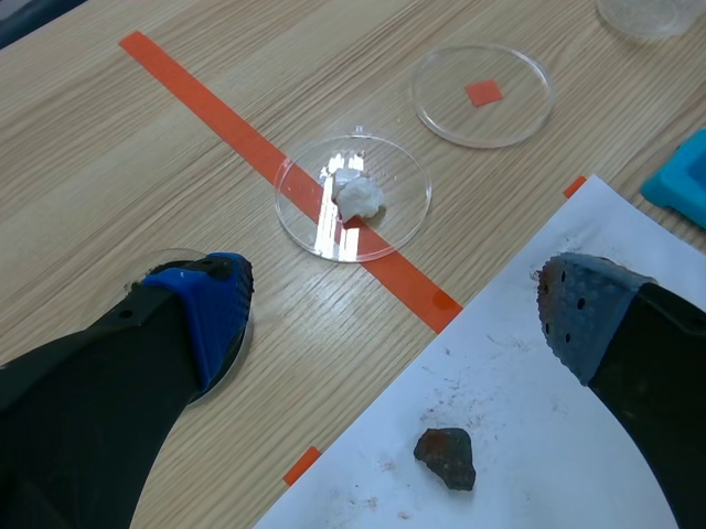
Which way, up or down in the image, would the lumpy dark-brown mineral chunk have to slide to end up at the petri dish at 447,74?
Up.

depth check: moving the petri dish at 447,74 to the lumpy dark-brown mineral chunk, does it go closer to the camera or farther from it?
Closer.

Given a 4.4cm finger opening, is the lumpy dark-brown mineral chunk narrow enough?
Yes.

